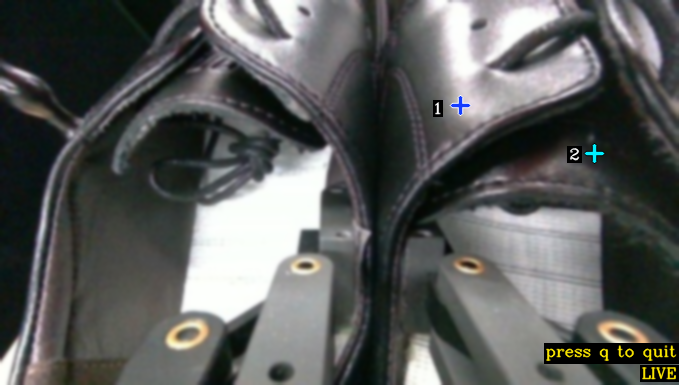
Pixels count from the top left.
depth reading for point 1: 7.7 cm
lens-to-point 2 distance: 6.8 cm
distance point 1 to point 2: 2.8 cm
